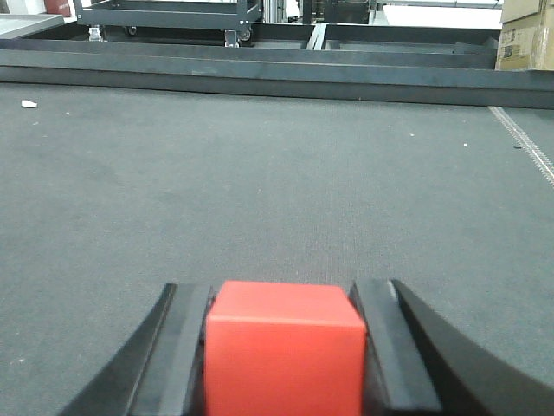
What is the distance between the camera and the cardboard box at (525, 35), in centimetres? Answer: The cardboard box at (525, 35) sits about 90.1 cm away.
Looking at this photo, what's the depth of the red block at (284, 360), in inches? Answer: That's 3.6 in.
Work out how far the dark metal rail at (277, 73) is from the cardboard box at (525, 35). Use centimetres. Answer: About 52.6 cm.
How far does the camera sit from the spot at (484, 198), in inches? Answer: Close to 24.4 in.
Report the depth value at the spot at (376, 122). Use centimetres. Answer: The spot at (376, 122) sits about 85.4 cm away.
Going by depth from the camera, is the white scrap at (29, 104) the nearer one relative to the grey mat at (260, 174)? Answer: No.
